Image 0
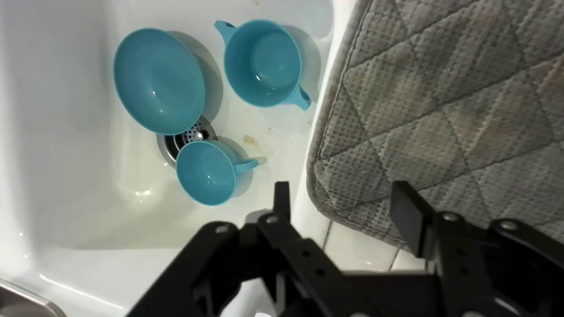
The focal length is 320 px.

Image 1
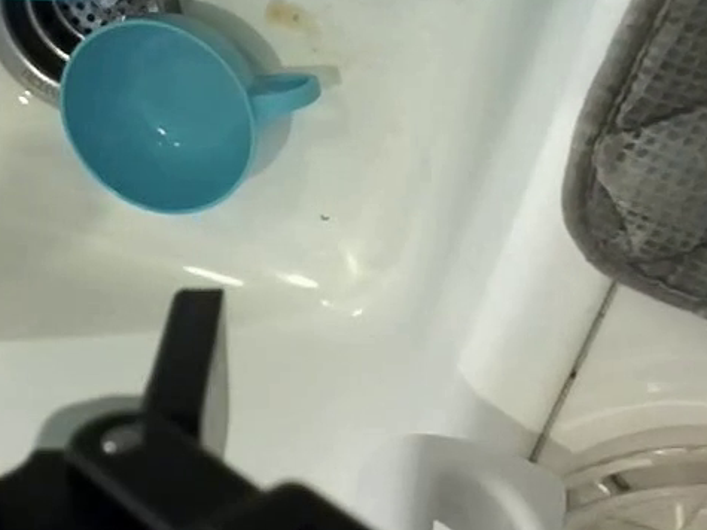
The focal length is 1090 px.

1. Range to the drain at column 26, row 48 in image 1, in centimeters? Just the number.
55.4
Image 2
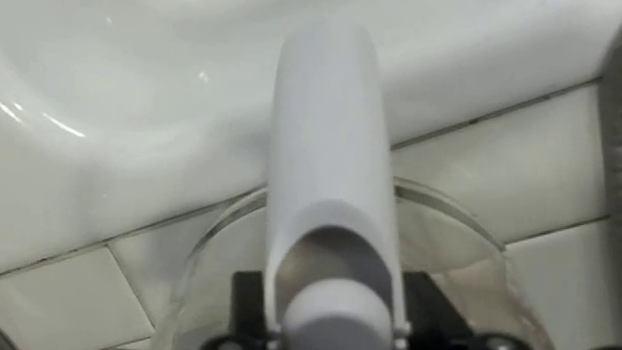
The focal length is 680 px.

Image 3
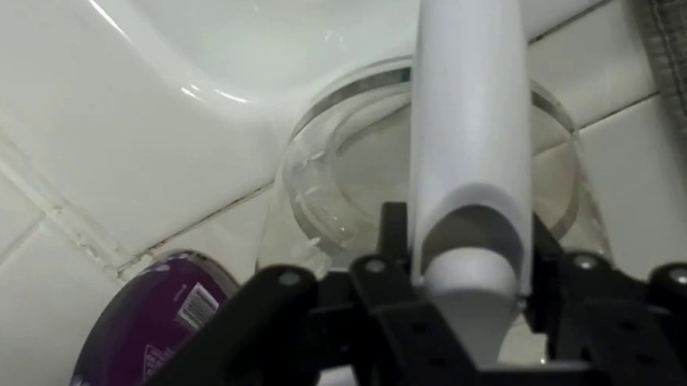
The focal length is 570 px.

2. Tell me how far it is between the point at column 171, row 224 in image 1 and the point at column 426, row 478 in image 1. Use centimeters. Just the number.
29.9
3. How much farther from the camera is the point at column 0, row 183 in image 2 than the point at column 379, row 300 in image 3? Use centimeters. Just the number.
16.9
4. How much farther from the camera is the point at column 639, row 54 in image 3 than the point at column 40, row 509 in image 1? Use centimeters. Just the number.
15.6
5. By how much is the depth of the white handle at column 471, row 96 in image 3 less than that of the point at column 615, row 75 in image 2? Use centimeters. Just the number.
10.7
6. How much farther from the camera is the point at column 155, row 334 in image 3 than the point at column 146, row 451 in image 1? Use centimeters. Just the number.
19.4
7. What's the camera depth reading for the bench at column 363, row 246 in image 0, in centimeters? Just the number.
26.4
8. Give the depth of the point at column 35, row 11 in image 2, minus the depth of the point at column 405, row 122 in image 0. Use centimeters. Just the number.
10.1
